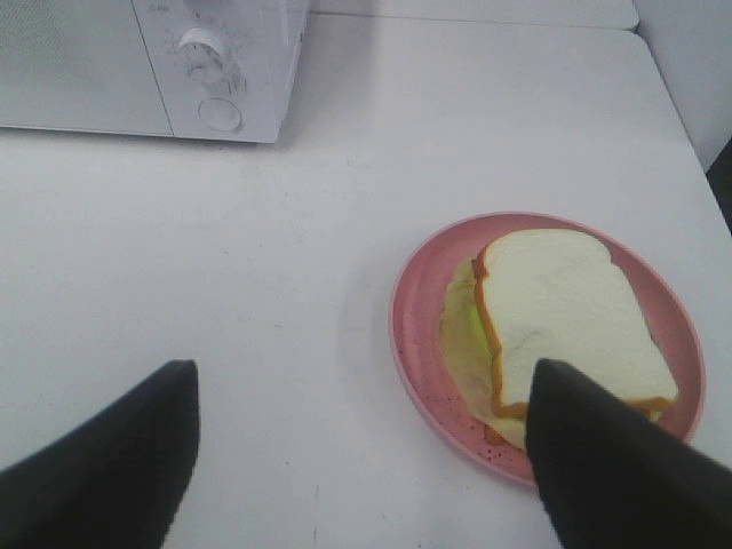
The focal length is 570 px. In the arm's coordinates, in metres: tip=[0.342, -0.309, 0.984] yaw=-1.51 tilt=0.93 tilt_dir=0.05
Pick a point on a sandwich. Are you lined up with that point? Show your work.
Sandwich: at (561, 321)
Spot straight below the gripper: (347, 544)
Offset right in the picture: about 0.136 m
Offset up in the picture: about 0.123 m
Picture right, in the arm's axes = (cos(yaw), sin(yaw)) = (cos(-1.51), sin(-1.51)) = (0.061, -0.998)
Picture up, in the arm's axes = (-sin(yaw), cos(yaw)) = (0.998, 0.061)
Move = offset right * picture right + offset up * picture up = 0.136 * (0.061, -0.998) + 0.123 * (0.998, 0.061) = (0.131, -0.128) m
New position = tip + move = (0.342, -0.309) + (0.131, -0.128) = (0.473, -0.437) m
Distance to move = sqrt(0.131^2 + (-0.128)^2) = 0.183 m
Lined up (within 0.02 m)? 0.183 >= 0.02, so no
